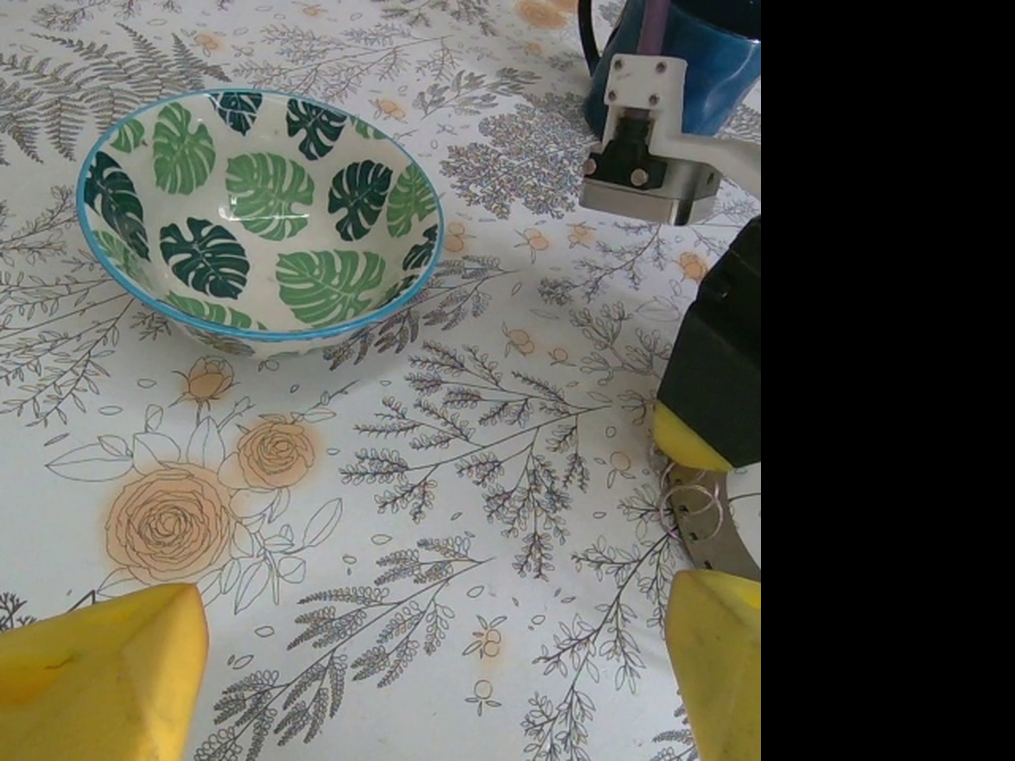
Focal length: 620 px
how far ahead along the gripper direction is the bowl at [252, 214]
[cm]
~19.8 cm
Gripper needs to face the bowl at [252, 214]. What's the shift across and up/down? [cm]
7.5 cm left; 2.1 cm up
